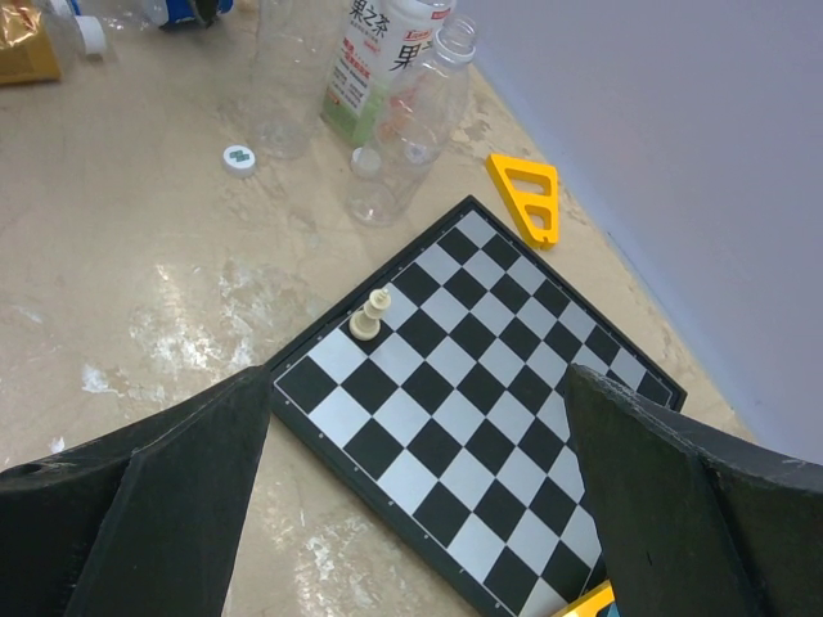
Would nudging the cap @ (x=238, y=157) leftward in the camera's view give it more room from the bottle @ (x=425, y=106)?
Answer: yes
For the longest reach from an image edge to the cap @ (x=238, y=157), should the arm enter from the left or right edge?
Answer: right
